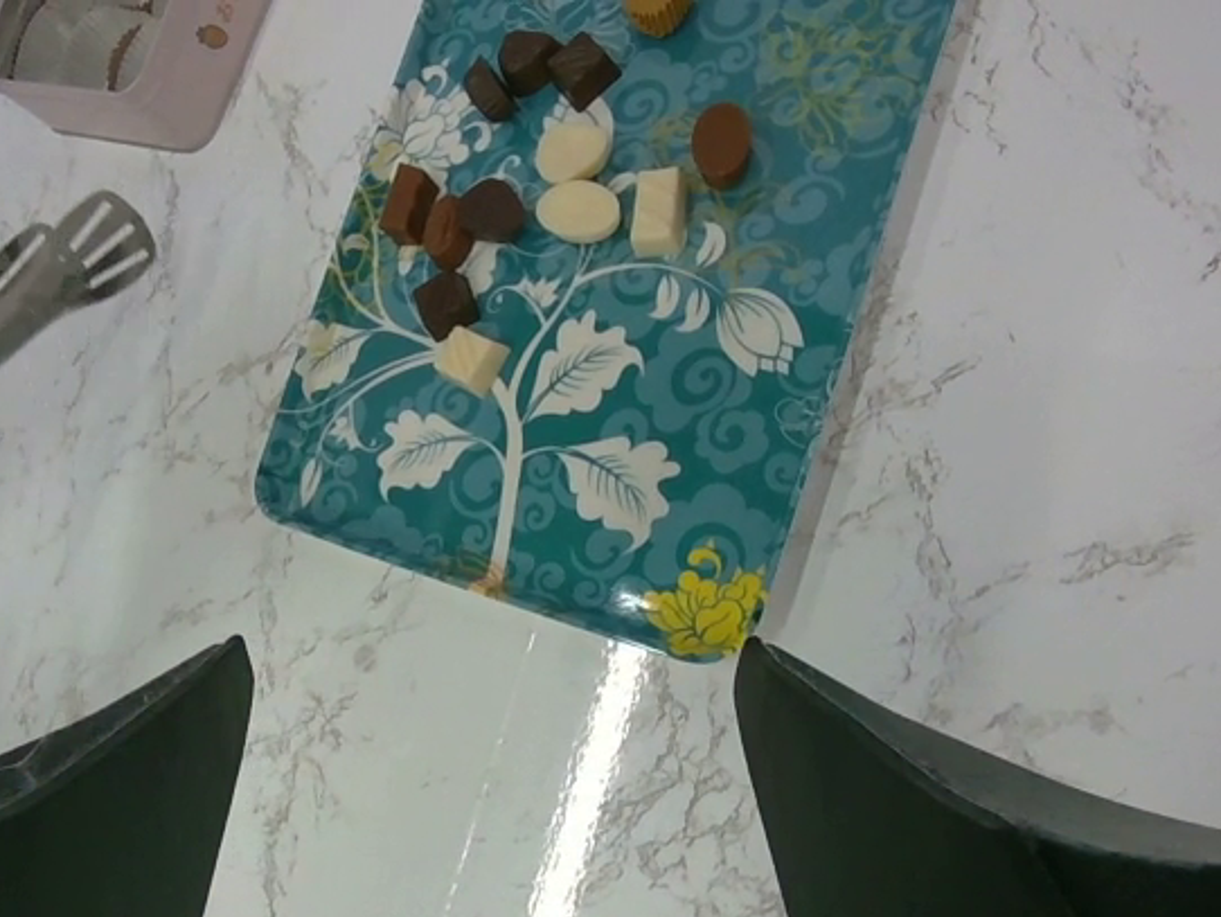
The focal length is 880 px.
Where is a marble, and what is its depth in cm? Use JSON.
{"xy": [496, 857], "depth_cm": 37.5}
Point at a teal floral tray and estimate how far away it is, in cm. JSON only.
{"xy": [618, 494], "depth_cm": 37.7}
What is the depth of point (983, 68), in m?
0.347
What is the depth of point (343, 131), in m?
0.500
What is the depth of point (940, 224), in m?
0.343
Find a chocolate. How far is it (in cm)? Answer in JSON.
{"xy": [582, 68], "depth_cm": 40.9}
